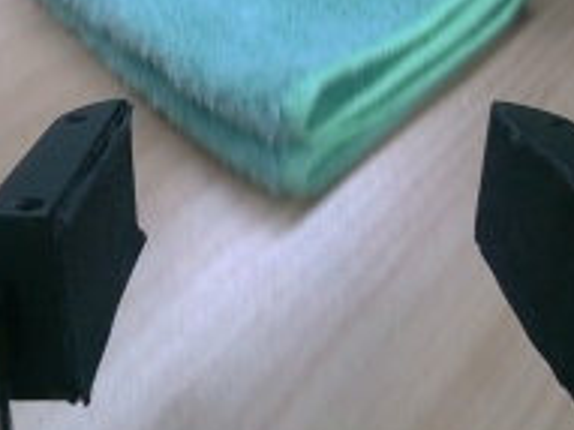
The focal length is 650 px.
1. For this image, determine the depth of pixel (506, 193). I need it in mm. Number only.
87
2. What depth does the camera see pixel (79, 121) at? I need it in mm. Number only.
84
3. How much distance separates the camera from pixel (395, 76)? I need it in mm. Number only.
180
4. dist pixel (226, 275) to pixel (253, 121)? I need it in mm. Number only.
39
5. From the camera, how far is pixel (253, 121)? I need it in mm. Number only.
161
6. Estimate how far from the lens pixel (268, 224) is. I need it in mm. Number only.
174
